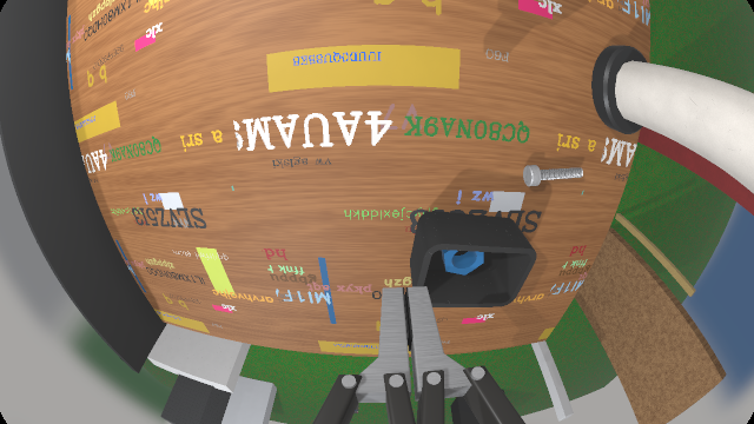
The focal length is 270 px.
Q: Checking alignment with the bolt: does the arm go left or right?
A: Right.
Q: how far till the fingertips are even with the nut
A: About 112 mm.
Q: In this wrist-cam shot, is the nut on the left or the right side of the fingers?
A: Right.
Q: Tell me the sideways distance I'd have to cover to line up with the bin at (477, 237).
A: 71 mm right.
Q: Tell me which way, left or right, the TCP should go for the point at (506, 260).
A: Right.
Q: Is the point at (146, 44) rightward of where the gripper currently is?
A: No.
